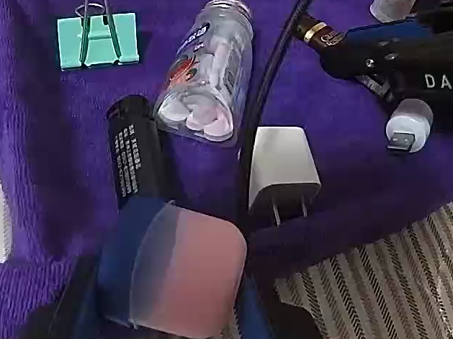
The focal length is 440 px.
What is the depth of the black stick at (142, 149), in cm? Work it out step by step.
True size ≈ 2.2 cm
Edge pixels: (110, 154), (164, 146)
Size in pixels = √((164 - 110)² + (154 - 146)²) = 55 px
Depth = focal length × true size / size in pixels = 440 × 2.2 / 55 = 17.6 cm
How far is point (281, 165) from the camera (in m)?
0.170
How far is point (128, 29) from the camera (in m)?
0.224
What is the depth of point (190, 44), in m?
0.204
